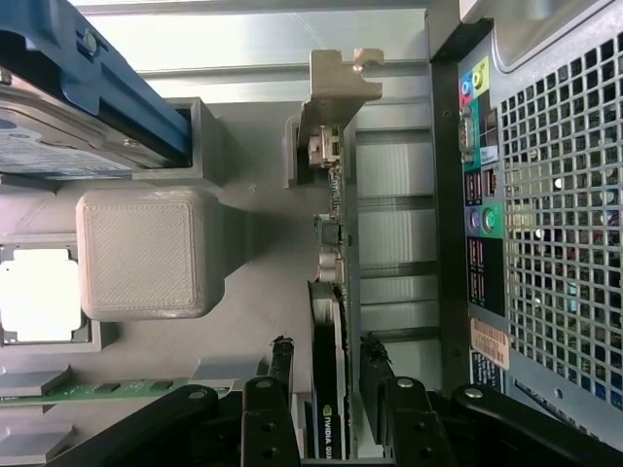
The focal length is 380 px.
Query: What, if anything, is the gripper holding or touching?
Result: A graphics card standing on edge is between the gripper's fingers, although it is not clear whether they are touching it.
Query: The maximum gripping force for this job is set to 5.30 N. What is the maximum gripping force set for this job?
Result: 5.30 N
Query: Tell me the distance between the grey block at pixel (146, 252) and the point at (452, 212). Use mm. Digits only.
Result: 172
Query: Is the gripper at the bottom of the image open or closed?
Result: The gripper is partly open, with a gap between its two black fingers.
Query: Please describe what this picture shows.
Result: A black two-fingered gripper is positioned around an upright graphics card on a grey surface, with a pale rounded block, a drive in a blue caddy, a processor and a green circuit board to the left and a computer case with a metal grille to the right.
